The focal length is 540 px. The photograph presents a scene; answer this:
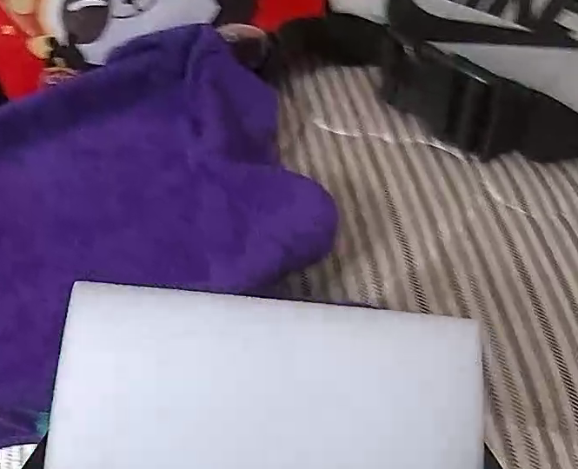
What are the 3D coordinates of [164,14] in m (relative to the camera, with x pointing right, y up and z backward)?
(-0.073, 0.135, -0.299)

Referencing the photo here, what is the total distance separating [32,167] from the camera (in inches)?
12.45

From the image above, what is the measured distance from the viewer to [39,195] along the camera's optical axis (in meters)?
0.30

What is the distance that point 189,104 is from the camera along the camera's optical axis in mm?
296

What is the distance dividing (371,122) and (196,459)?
234 millimetres

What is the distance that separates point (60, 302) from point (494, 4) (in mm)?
259

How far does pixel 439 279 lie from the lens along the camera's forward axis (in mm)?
224

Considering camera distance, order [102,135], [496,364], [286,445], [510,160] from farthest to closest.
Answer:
[102,135]
[510,160]
[496,364]
[286,445]

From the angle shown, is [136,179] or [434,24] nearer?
[434,24]

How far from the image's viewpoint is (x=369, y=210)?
252 millimetres

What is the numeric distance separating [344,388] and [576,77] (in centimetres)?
21.2

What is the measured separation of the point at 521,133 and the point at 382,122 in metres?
0.08

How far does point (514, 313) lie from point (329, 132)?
0.14 m

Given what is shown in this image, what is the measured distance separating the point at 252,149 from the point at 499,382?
0.15 m

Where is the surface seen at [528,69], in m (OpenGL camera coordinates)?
(0.118, 0.084, -0.239)

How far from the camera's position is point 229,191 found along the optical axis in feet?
0.73

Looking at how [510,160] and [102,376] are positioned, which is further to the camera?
[510,160]

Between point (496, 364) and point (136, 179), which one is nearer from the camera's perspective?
point (496, 364)

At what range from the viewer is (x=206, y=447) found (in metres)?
0.09

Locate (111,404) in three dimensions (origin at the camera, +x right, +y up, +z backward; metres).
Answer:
(-0.031, -0.030, -0.088)

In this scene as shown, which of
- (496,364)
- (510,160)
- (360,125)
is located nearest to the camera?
(496,364)

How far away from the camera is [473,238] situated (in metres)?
0.23

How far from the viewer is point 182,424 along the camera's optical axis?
3.42 inches
